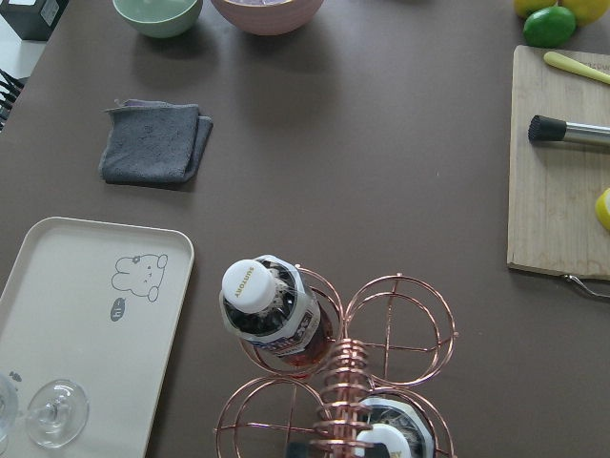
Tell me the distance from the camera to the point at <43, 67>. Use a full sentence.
The distance from the camera to the point at <43, 67> is 0.674 metres.
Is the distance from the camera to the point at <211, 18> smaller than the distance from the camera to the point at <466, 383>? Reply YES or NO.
NO
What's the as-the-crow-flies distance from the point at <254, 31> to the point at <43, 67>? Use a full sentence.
The 3D distance between the point at <254, 31> and the point at <43, 67> comes to 0.333 metres.
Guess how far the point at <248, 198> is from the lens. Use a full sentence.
The depth of the point at <248, 198> is 0.572 metres.
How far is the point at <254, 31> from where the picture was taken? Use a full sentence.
The point at <254, 31> has a depth from the camera of 0.631 metres.
